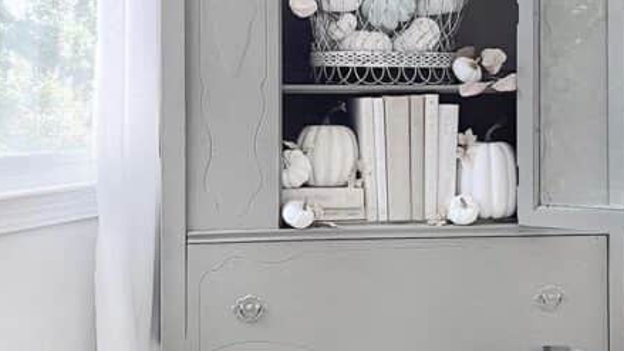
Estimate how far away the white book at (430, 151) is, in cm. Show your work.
Edge pixels: (430, 95), (432, 222)
Physical size ≈ 25.2 cm
Size in the image = sqrt((432 - 430)^2 + (222 - 95)^2) = 127 px
Focal length ≈ 1060 px
Distance = focal length * physical size / size in the image = 1060 * 25.2 / 127 = 210.3 cm
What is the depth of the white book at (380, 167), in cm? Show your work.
Edge pixels: (379, 98), (381, 220)
Physical size ≈ 24.2 cm
Size in the image = sqrt((381 - 379)^2 + (220 - 98)^2) = 122 px
Distance = focal length * physical size / size in the image = 1060 * 24.2 / 122 = 210.3 cm
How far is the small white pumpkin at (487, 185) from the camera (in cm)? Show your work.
Edge pixels: (487, 141), (487, 220)
Physical size ≈ 15.9 cm
Size in the image = 220 - 141 = 79 px
Distance = focal length * physical size / size in the image = 1060 * 15.9 / 79 = 213.3 cm
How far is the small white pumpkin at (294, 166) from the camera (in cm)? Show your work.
Edge pixels: (294, 145), (294, 190)
Physical size ≈ 8.8 cm
Size in the image = 190 - 145 = 45 px
Distance = focal length * physical size / size in the image = 1060 * 8.8 / 45 = 207.3 cm
